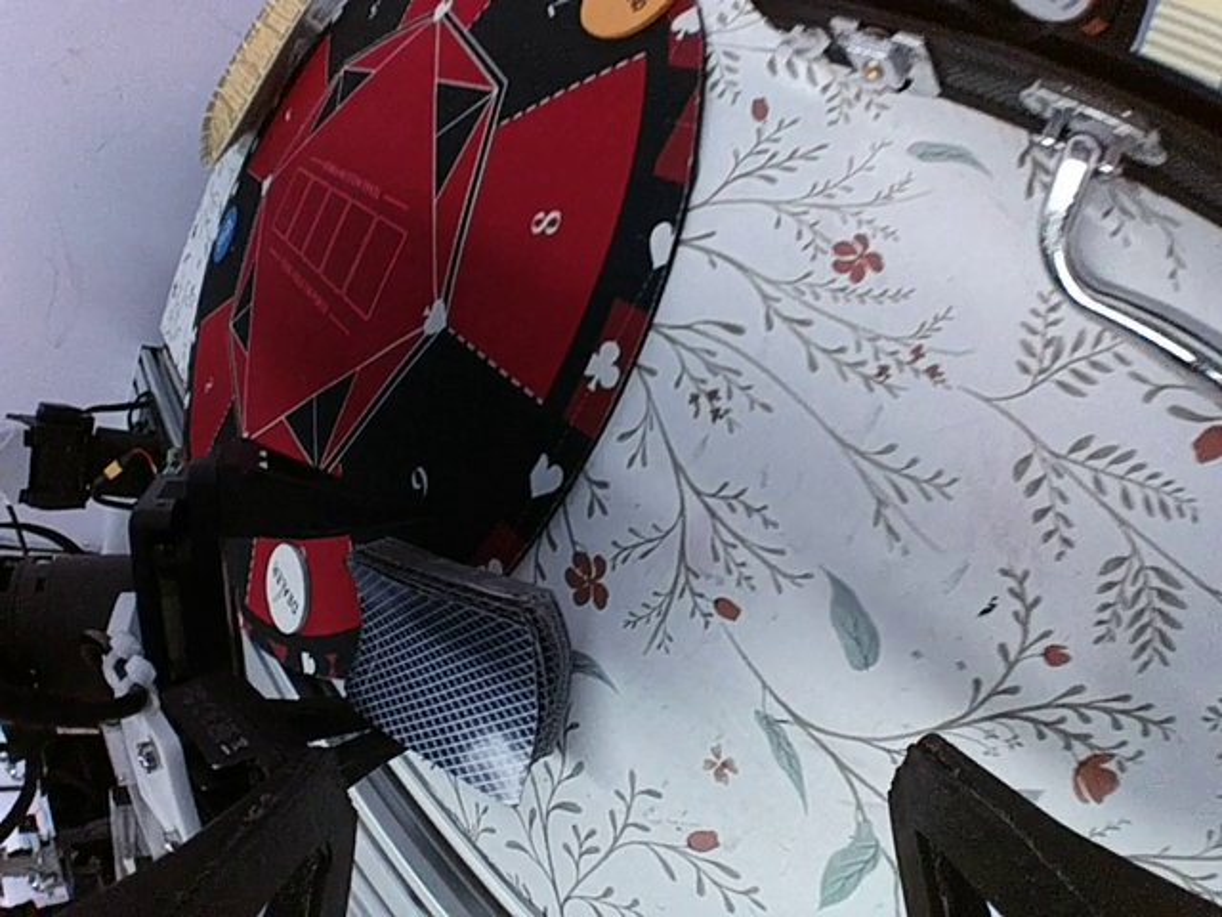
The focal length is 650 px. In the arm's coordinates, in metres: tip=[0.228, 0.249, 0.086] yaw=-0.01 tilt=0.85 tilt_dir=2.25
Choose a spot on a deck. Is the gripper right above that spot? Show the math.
Deck: pixel (459, 669)
Going straight down, the gripper lands at: (796, 699)
Error right in the image: about -0.094 m
Error up in the image: about 0.005 m
Image right, in the arm's axes = (cos(yaw), sin(yaw)) = (cos(-0.01), sin(-0.01)) = (1.000, -0.010)
Image up, in the arm's axes = (-sin(yaw), cos(yaw)) = (0.010, 1.000)
Move = error right * image right + error up * image up = -0.094 * (1.000, -0.010) + 0.005 * (0.010, 1.000) = (-0.094, 0.006) m
Target = tip + move = (0.228, 0.249) + (-0.094, 0.006) = (0.134, 0.255) m
Length of the move = sqrt((-0.094)^2 + 0.006^2) = 0.094 m
Lined up (within 0.02 m)? 0.094 >= 0.02, so no
